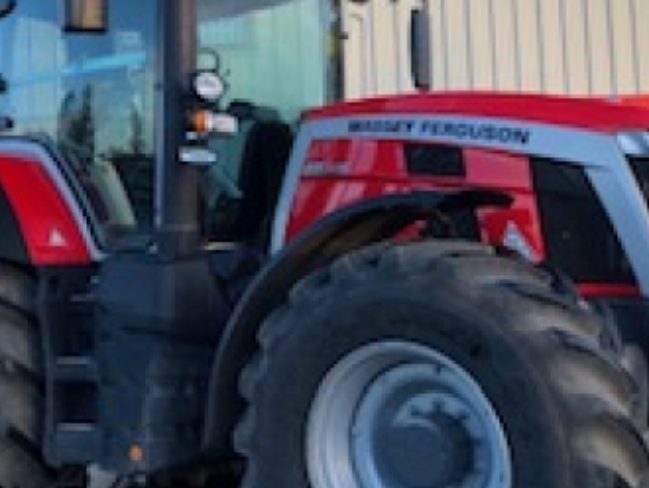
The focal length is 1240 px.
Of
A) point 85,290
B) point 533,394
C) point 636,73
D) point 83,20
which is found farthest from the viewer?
point 636,73

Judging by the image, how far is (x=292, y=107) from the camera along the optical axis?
5.30m

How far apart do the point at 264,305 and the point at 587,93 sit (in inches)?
389

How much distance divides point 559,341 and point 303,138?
1.51m

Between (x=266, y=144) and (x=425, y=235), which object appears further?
(x=266, y=144)

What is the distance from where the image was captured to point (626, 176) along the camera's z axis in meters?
3.99

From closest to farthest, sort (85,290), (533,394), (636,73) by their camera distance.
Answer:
(533,394)
(85,290)
(636,73)

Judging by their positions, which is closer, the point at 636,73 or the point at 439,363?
the point at 439,363

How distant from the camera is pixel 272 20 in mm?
5299

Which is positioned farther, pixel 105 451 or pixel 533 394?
pixel 105 451

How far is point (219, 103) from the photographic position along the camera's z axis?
4.94m

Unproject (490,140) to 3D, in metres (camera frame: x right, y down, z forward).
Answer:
(0.56, -0.35, 4.17)

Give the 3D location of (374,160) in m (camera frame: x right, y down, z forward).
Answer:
(0.18, -0.29, 4.37)

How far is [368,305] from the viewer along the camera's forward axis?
3.83m

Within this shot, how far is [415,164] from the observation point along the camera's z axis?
428 centimetres

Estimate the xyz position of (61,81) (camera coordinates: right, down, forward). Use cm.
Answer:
(-113, -70, 533)

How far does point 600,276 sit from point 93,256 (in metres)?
2.03

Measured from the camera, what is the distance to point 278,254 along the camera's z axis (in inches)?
164

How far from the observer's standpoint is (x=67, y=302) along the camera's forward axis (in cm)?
495

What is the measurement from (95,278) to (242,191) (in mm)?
677

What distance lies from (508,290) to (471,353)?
22cm

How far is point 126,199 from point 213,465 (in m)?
1.14

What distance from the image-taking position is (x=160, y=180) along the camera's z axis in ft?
15.8
